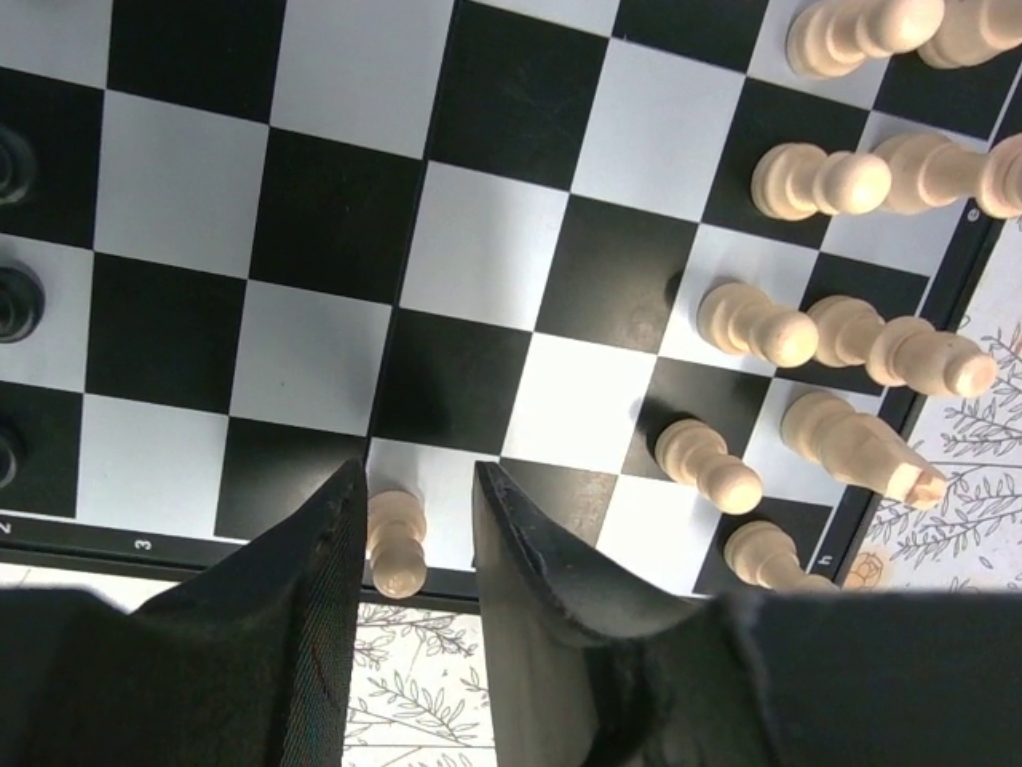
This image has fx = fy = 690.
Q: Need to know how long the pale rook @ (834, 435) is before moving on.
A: It comes to about 4 centimeters.
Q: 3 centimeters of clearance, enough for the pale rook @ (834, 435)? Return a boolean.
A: True
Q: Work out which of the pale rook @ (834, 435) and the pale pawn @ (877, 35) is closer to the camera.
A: The pale pawn is closer.
